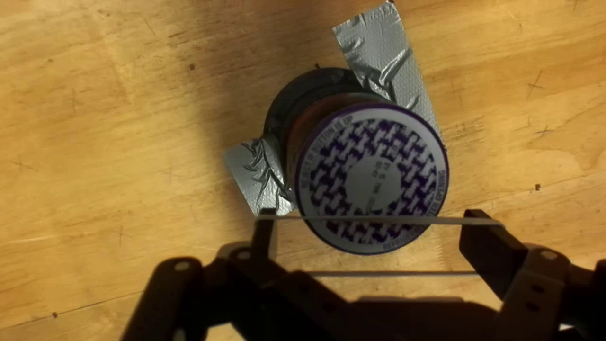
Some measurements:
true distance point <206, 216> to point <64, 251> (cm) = 12
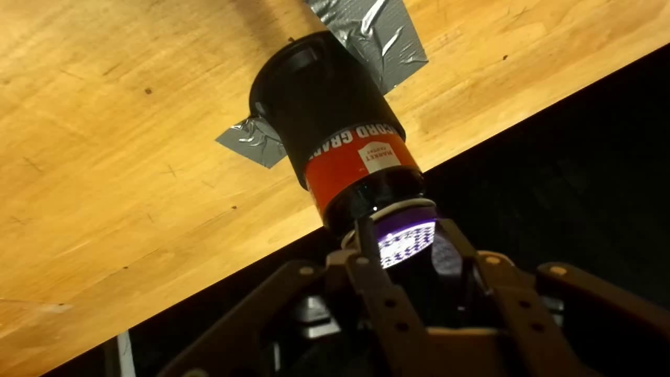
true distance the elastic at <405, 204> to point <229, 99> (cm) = 14
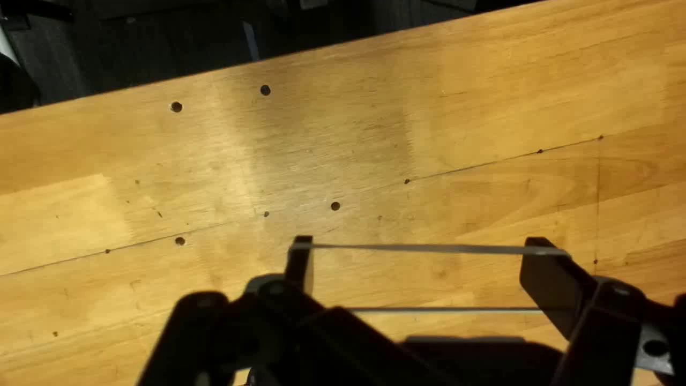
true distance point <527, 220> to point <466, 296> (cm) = 11
